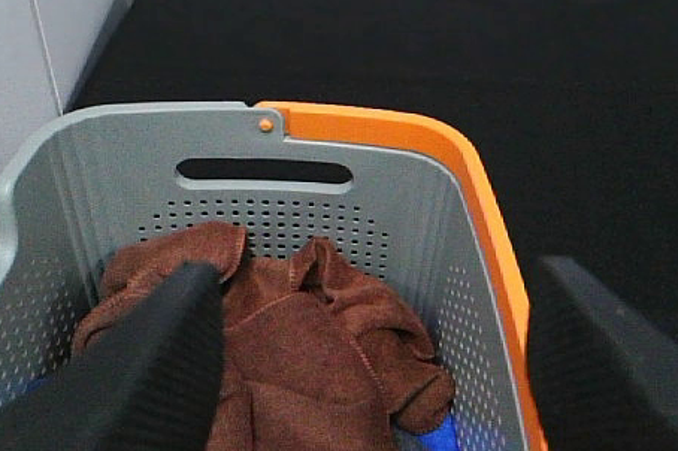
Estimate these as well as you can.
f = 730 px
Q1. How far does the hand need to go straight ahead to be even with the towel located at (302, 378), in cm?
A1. 25.7 cm

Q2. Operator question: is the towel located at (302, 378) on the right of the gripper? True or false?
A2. false

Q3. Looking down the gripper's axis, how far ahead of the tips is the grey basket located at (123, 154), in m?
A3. 0.324 m

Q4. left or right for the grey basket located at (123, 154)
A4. left

